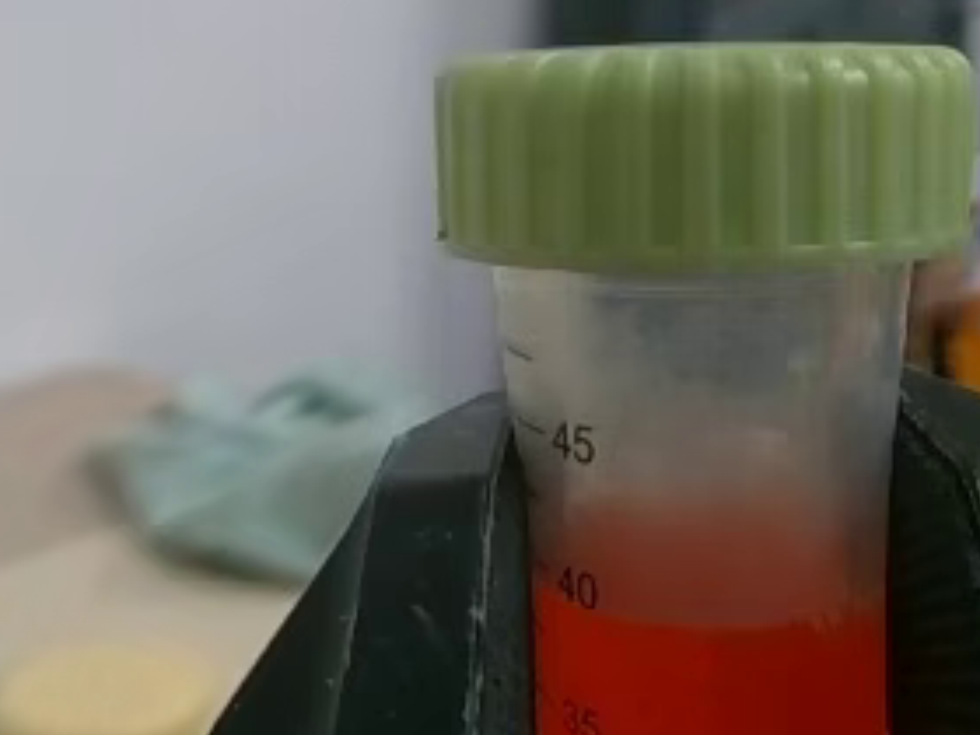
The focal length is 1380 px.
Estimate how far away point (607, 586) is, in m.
0.09
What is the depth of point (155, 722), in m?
0.21
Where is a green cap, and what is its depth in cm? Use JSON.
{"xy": [638, 159], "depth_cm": 7.3}
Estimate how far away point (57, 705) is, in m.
0.21
